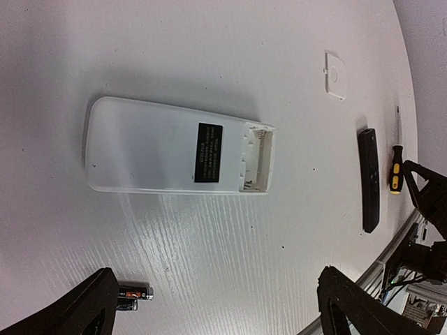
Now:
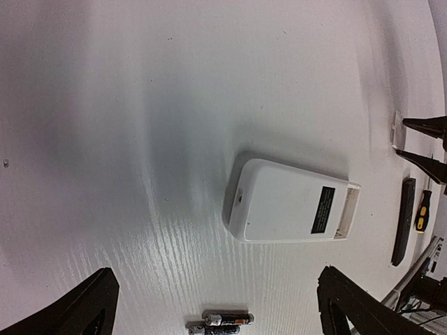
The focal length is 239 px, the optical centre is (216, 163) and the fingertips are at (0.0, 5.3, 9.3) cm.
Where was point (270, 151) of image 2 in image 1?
[129, 92]
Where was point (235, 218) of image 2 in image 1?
[86, 162]
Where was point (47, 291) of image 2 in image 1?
out of view
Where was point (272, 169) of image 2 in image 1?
[116, 105]
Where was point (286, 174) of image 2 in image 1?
[137, 109]
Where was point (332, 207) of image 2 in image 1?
[223, 150]
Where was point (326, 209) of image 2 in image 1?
[213, 151]
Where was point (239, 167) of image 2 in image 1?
[89, 111]
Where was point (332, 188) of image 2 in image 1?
[217, 125]
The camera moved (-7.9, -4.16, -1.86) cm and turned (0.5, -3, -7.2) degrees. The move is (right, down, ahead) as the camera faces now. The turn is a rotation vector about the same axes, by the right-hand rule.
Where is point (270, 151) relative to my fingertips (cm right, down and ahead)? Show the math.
In image 1: (129, 92)
Lens distortion: significant, but it mostly cancels in the depth
Without the rotation = (129, 92) rotated by (-0.5, 3, 7.2) degrees = (152, 86)
Disparity in x = 152 − 270 = -118 px
Pixels from centre = 152 − 216 = -64 px
Depth = (focal length × move right − pixels from centre × move ahead) / disparity = (239 × (-7.9) − (-64) × (-1.86)) / (-118) = (-1888.1 − 119.04) / (-118) = -2007.14 / (-118) = 17.0 cm
Right of the camera = (x − centre x) × depth / focal length = (270 − 216) × 17.0 / 239 = 3.8 cm
Down from the camera = (y − centre y) × depth / focal length = (151 − 163) × 17.0 / 239 = -0.9 cm
From the fingertips = (right, down, depth) − fingertips = (3.8, -0.9, 17.0) − (0.0, 5.3, 9.3) = (3.8, -6.2, 7.7) cm
Is that point where the fingertips would close? no
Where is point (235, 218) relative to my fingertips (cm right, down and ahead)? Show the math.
In image 1: (86, 162)
Lens distortion: too large to triangulate
Depth by eye ≈ 14.4 cm
Right of the camera = (x − centre x) × depth / focal length = (235 − 216) × 14.4 / 239 = 1.1 cm
Down from the camera = (y − centre y) × depth / focal length = (218 − 163) × 14.4 / 239 = 3.3 cm
From the fingertips = (right, down, depth) − fingertips = (1.1, 3.3, 14.4) − (0.0, 5.3, 9.3) = (1.1, -2.0, 5.1) cm
Is that point where the fingertips would close? no
